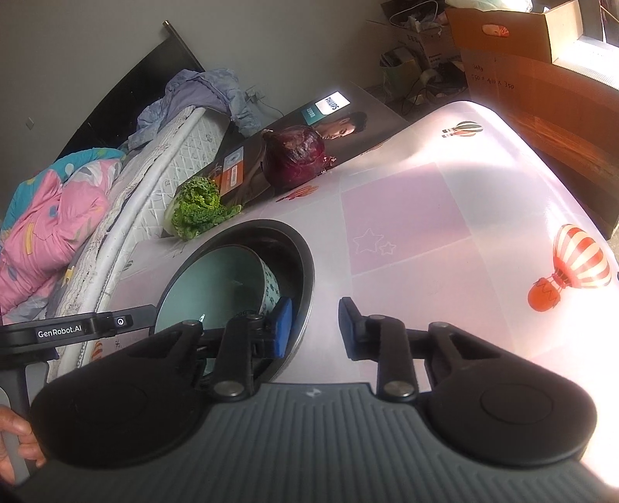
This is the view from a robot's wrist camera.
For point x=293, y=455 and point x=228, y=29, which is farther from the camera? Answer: point x=228, y=29
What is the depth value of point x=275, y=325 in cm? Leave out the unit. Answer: 10
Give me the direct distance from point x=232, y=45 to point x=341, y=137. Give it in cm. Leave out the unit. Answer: 129
